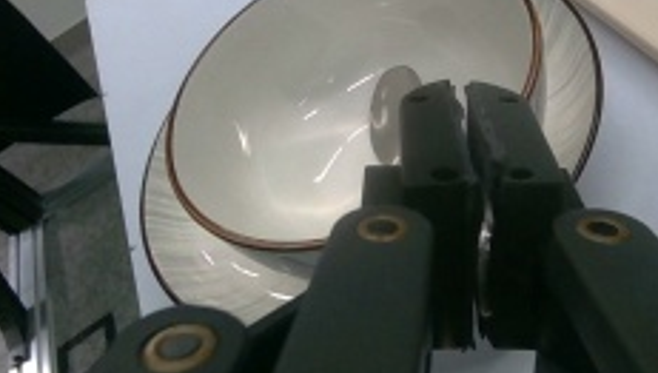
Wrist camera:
Query: Next: the bowl located at (x=340, y=95) or point (x=92, y=155), which is closer to the camera? Answer in a sentence.
Result: Looking at the bowl located at (x=340, y=95) and point (x=92, y=155), the camera sits closer to the bowl located at (x=340, y=95).
Query: distance from camera to point (x=98, y=149) in centimeters? Answer in a sentence.
Result: The camera is separated from point (x=98, y=149) by 164.9cm.
Query: which of point (x=611, y=217) and point (x=18, y=149) does the camera see from farther away
Answer in a sentence.
Result: Checking point (x=611, y=217) against point (x=18, y=149), the farther from the camera turns out to be point (x=18, y=149).
Query: What's the as-the-crow-flies distance from the bowl located at (x=340, y=95) to point (x=92, y=155) in centimeters? Answer in a sentence.
Result: Going straight from the bowl located at (x=340, y=95) to point (x=92, y=155) covers 154.1cm.
Query: I'd like the distance from the camera to point (x=138, y=340). (in centimeters) Answer in a sentence.
Result: Measured from the camera, point (x=138, y=340) is 6.6cm away.
